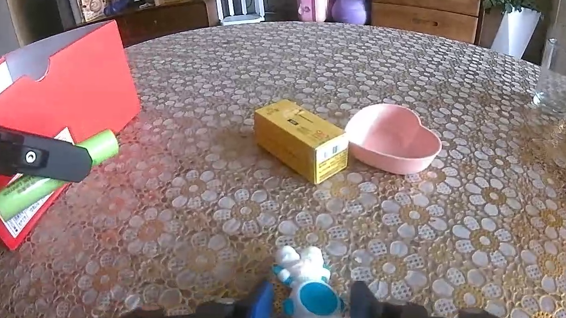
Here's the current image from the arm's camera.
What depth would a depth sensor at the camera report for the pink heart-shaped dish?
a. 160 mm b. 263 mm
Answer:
b
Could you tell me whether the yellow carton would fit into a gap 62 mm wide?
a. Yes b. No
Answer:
a
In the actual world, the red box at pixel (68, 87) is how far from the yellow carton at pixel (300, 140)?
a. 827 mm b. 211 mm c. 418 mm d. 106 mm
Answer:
b
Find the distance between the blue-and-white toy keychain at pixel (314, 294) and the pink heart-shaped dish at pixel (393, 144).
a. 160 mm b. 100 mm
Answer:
a
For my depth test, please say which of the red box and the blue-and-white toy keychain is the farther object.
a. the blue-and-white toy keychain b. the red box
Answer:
b
